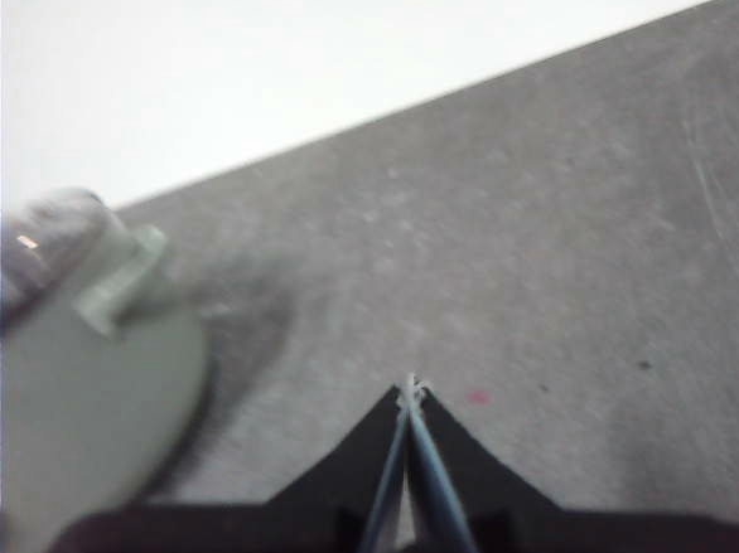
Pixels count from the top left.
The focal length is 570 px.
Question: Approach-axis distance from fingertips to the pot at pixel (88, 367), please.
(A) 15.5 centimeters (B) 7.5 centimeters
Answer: (A) 15.5 centimeters

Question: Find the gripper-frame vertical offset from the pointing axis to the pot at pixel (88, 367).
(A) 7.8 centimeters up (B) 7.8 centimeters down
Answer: (B) 7.8 centimeters down

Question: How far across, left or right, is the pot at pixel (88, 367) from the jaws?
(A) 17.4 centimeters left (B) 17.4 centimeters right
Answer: (A) 17.4 centimeters left

